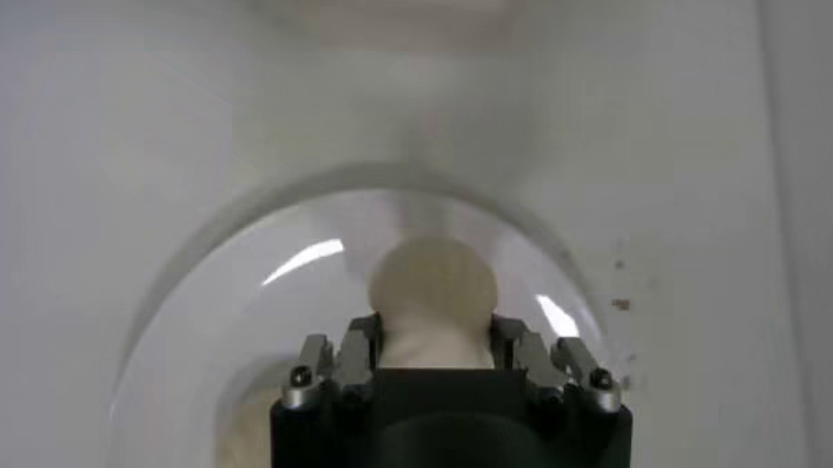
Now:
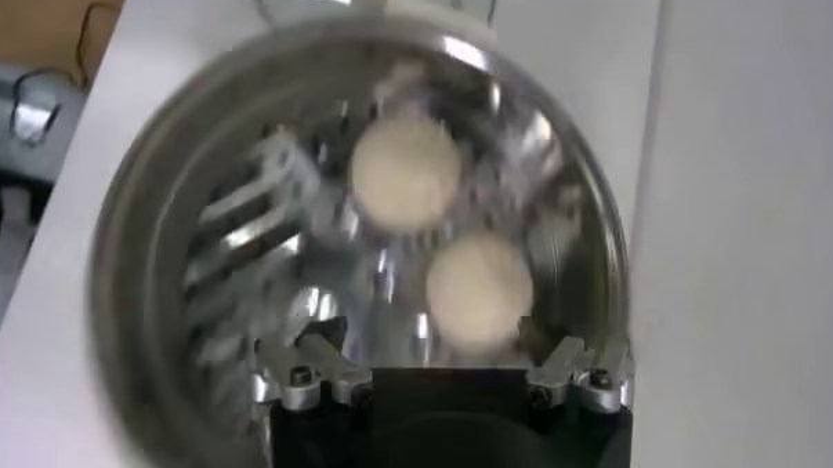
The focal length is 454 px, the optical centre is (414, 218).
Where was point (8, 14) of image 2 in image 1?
out of view
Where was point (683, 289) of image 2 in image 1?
out of view
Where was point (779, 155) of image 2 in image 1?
out of view
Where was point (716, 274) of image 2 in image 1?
out of view
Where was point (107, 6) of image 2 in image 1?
out of view
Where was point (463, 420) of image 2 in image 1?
on the gripper
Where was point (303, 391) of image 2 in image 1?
on the gripper
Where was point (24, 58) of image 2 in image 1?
out of view
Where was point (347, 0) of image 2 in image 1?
out of view
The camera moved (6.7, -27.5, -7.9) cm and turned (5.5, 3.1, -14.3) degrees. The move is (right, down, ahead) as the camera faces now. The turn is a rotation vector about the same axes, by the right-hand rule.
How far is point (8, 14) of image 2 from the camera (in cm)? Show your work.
Match in image 1: out of view, so can't triangulate
Estimated depth: about 102.1 cm
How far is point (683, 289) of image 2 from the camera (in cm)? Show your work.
Match in image 1: out of view, so can't triangulate
Estimated depth: about 52.7 cm
